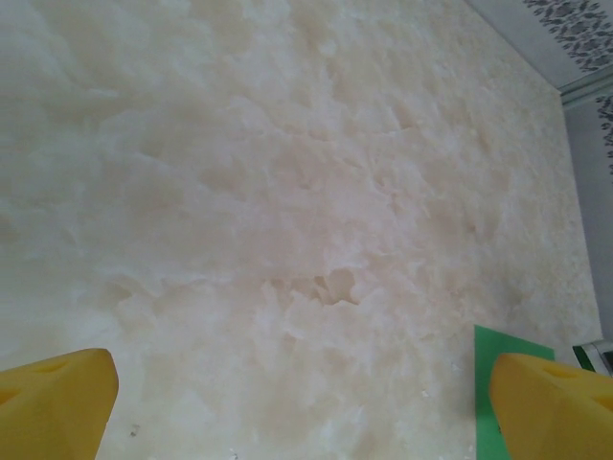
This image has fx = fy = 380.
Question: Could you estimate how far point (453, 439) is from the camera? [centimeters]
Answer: Maybe 32.6cm.

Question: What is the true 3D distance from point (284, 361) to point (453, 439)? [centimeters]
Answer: Around 19.5cm, point to point.

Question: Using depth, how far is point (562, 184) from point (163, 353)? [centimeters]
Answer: It comes to 69.4cm.

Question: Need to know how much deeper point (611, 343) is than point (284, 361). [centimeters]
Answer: My estimate is 7.6cm.

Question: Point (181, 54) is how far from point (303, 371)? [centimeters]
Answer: About 21.7cm, straight-line.

